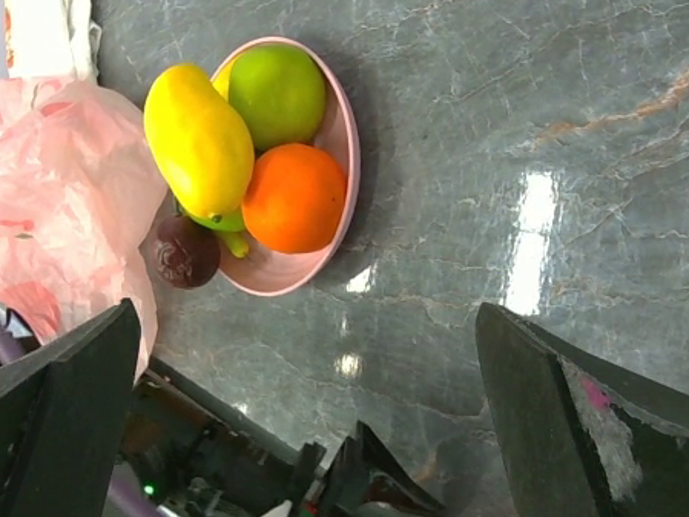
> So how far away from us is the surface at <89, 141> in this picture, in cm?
52.6 centimetres from the camera.
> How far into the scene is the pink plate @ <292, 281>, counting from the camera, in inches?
18.0 inches from the camera.
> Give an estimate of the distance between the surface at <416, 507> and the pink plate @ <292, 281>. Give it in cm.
My estimate is 18.0 centimetres.
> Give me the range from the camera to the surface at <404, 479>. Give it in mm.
Depth: 389 millimetres.
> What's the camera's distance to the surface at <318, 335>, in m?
Roughly 0.473 metres.
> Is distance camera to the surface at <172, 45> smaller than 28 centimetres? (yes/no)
no
